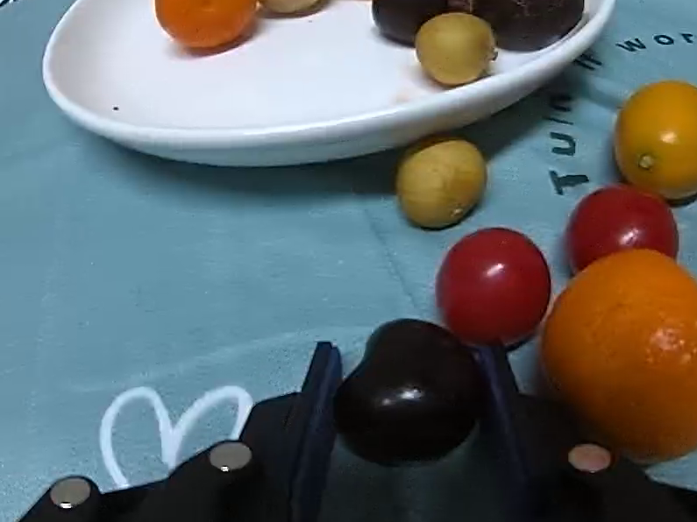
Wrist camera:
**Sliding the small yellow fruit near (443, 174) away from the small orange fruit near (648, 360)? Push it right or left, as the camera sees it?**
left

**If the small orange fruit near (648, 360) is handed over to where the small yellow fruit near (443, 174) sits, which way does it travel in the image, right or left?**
left

